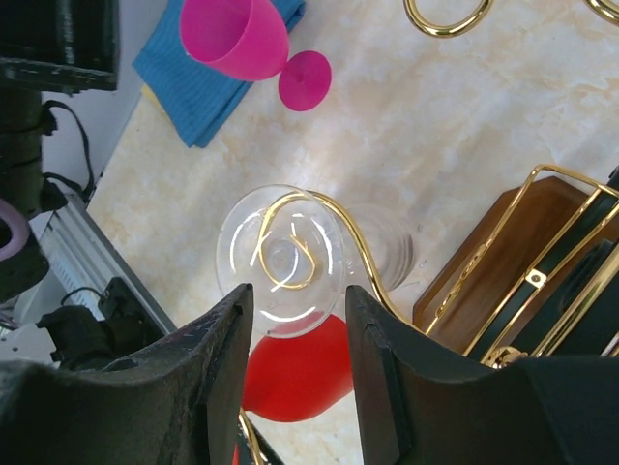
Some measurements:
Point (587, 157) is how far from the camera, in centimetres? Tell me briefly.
Somewhere near 33.9 cm.
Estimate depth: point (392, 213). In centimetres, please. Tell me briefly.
Around 42.0 cm.
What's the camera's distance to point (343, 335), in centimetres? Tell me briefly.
32.1 cm from the camera.
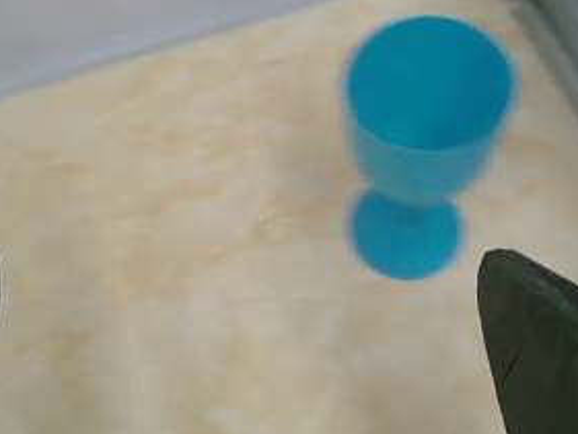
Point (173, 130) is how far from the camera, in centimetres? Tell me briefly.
Somewhere near 58.9 cm.
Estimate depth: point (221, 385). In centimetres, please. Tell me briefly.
Around 49.9 cm.
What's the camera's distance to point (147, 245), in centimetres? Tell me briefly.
54.6 cm from the camera.
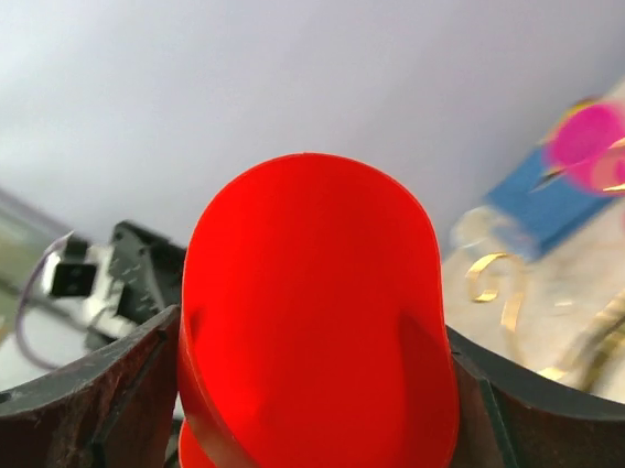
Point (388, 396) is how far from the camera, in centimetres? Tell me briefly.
Somewhere near 9.9 cm.
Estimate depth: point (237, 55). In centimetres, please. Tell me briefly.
Around 70.1 cm.
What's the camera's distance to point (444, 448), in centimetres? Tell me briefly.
8.9 cm from the camera.
